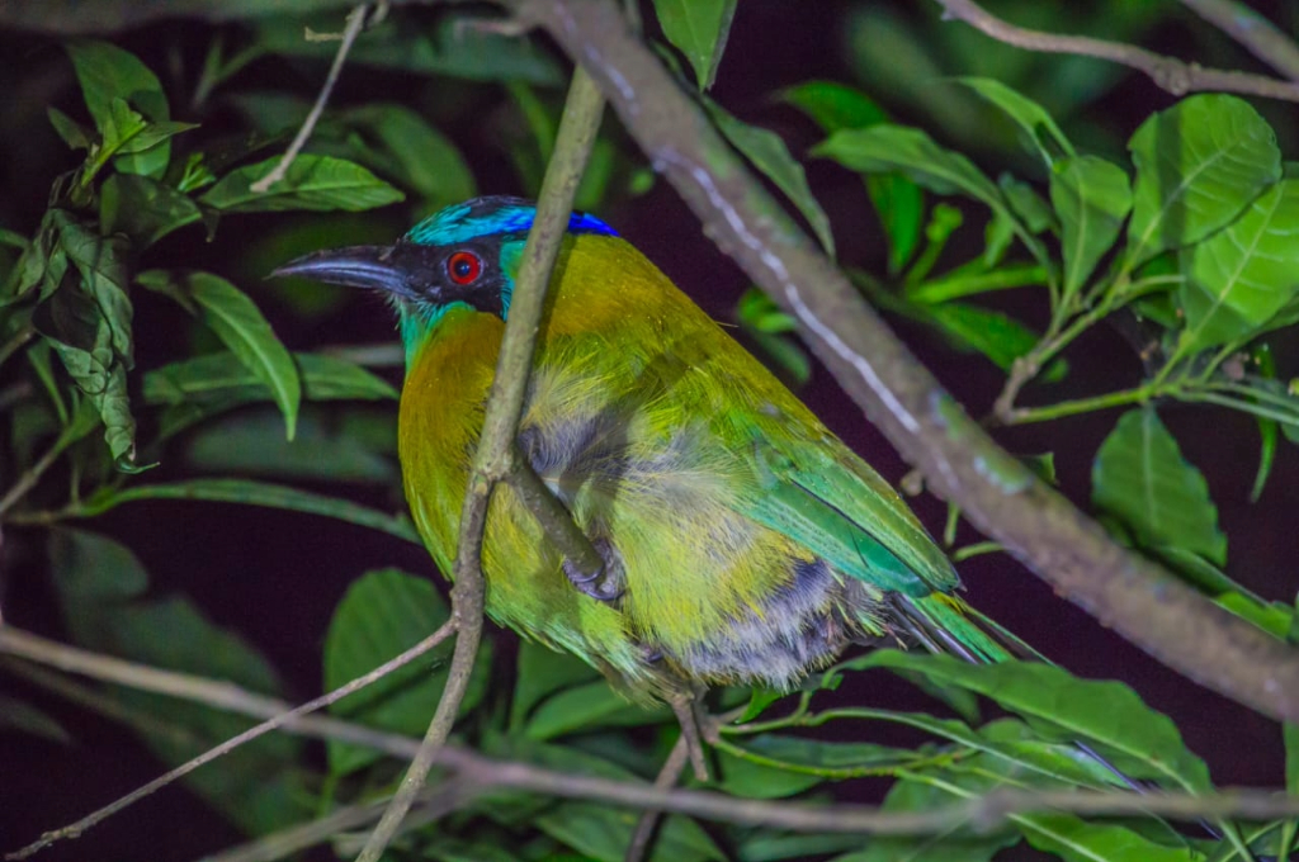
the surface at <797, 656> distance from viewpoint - 47.5cm
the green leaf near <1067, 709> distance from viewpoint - 38.9cm
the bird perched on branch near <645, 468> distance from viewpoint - 45.3cm
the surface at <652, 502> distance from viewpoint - 45.1cm
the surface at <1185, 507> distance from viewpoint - 46.0cm
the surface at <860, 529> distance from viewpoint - 45.9cm
